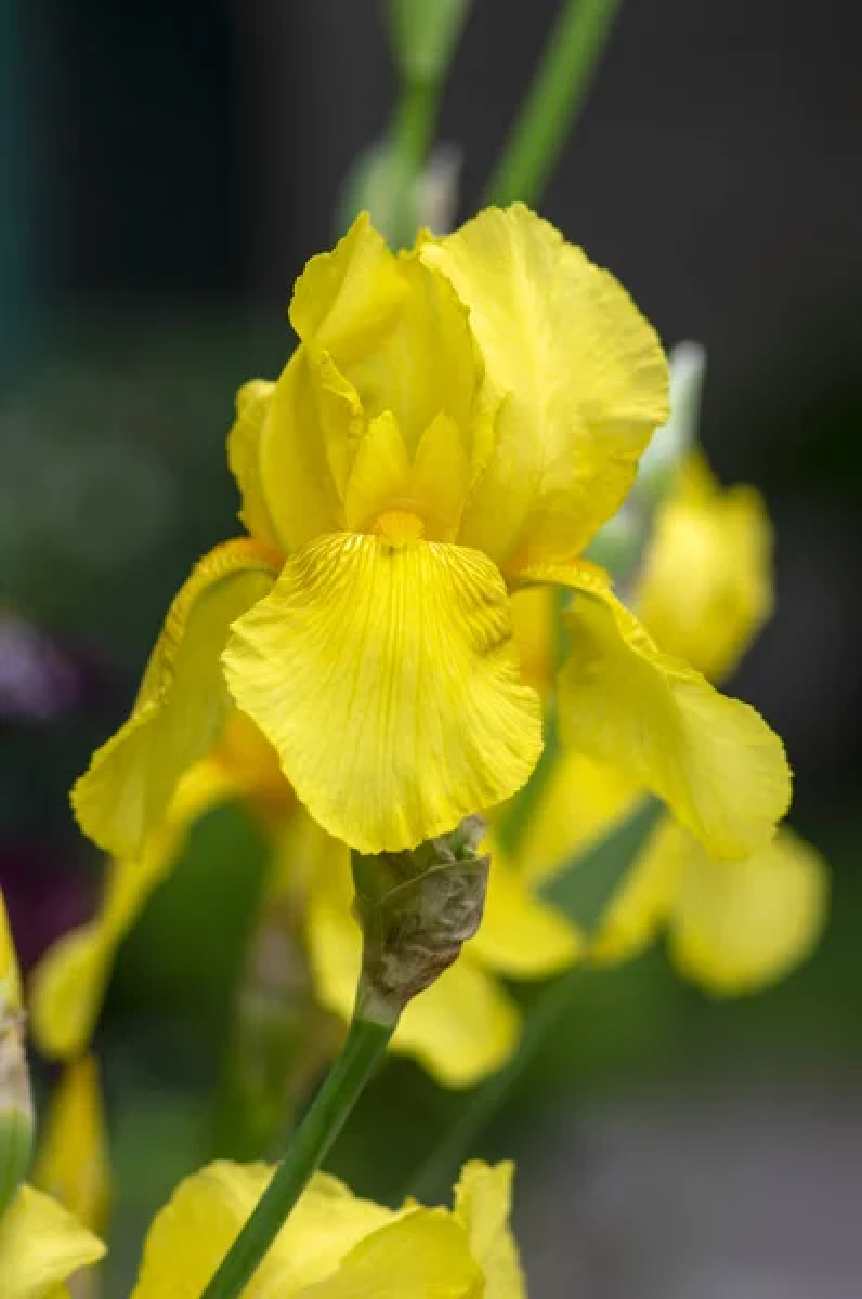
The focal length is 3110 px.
### Exceeds 7 cm in width: the bright yellow bloom near (432, 557)? (Y/N)
Y.

### Exceeds 3 cm in width: the green bud sheath near (416, 914)? (Y/N)
N.

### In this picture, how far from the camera is the upright standard petal near (553, 386) in centimetres? Digits only.
44

### From where this photo was taken, how far away is the green bud sheath near (416, 914) in centimetres? Digits only.
41

### Camera distance of the bright yellow bloom near (432, 557) in centimetres? Digits only.
42

### If you stretched a string from the upright standard petal near (553, 386) straight to the bright yellow bloom near (432, 557), how long would it be in centimetres? Digits only.
4

